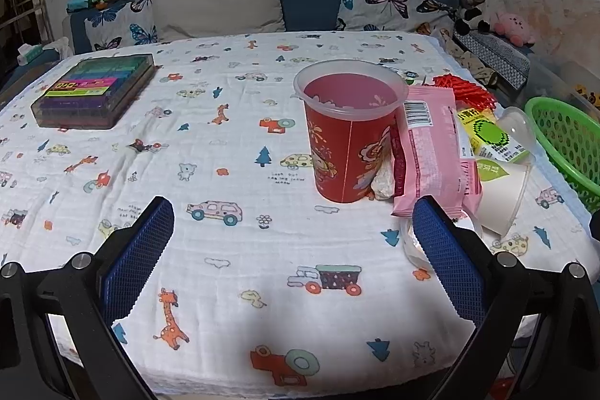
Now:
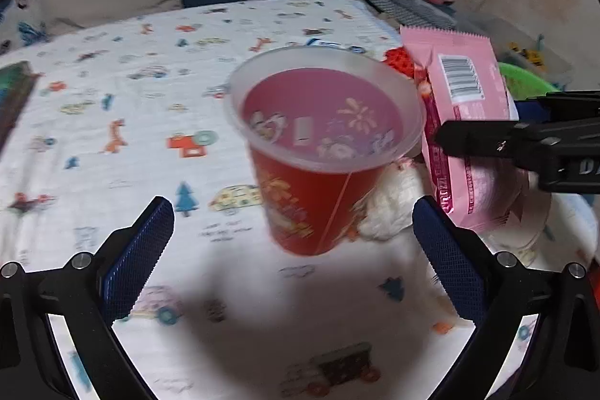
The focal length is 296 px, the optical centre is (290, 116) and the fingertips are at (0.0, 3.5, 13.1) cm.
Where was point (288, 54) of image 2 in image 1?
[347, 63]
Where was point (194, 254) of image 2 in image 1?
[260, 188]
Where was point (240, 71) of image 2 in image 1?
[309, 68]
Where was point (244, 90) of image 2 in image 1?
[309, 80]
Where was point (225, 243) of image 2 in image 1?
[283, 185]
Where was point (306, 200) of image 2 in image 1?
[330, 141]
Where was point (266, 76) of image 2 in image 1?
[325, 75]
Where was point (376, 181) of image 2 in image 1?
[374, 137]
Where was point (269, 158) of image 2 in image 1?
[312, 111]
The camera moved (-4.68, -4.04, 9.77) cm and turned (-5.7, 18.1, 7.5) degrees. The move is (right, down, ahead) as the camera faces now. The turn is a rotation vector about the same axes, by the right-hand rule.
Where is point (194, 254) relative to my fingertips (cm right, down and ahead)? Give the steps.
Match in image 1: (260, 188)
Lens distortion: too large to triangulate
Depth by eye ≈ 17.7 cm
Right of the camera ≈ -6.4 cm
Down from the camera ≈ 9.4 cm
From the fingertips = (right, down, depth) − fingertips = (-6.4, 9.4, 17.7) − (0.0, 3.5, 13.1) = (-6.4, 5.9, 4.6) cm
Between the fingers? no
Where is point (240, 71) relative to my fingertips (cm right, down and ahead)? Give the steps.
Match in image 1: (309, 68)
Lens distortion: small
Without the rotation = (309, 68) rotated by (5.7, -18.1, -7.5) degrees = (204, 39)
Shift in x = 204 − 240 = -36 px
Pixels from centre = 204 − 290 = -86 px
Depth = (focal length × move right − pixels from centre × move ahead) ÷ shift = (296 × (-4.68) − (-86) × 9.77) ÷ (-36) = (-1385.28 − (-840.22)) ÷ (-36) = -545.06 ÷ (-36) = 15.1 cm
Right of the camera = (x − centre x) × depth ÷ focal length = (240 − 290) × 15.1 ÷ 296 = -2.6 cm
Down from the camera = (y − centre y) × depth ÷ focal length = (71 − 116) × 15.1 ÷ 296 = -2.3 cm
From the fingertips = (right, down, depth) − fingertips = (-2.6, -2.3, 15.1) − (0.0, 3.5, 13.1) = (-2.6, -5.8, 2.0) cm
Between the fingers? no
